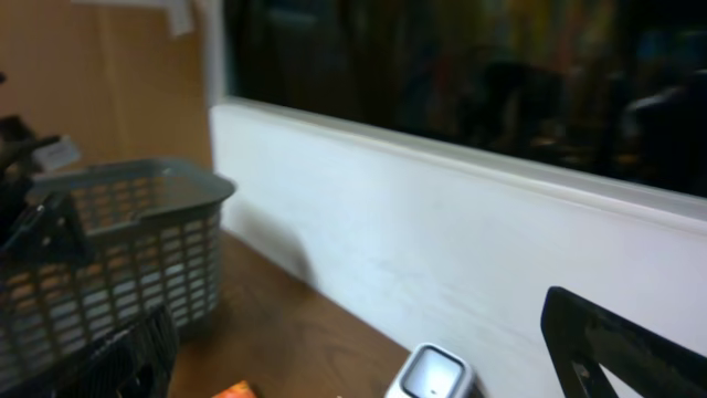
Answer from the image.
Distance between pixel column 107, row 76 and pixel column 377, row 354 please
A) 85.2 cm
B) 46.5 cm
A) 85.2 cm
Depth to pixel column 377, row 354, please.
A) 64.6 cm
B) 32.4 cm
C) 45.7 cm
A) 64.6 cm
Which is closer to the camera if you compare pixel column 572, row 307 and pixel column 232, row 378?
A) pixel column 572, row 307
B) pixel column 232, row 378
A) pixel column 572, row 307
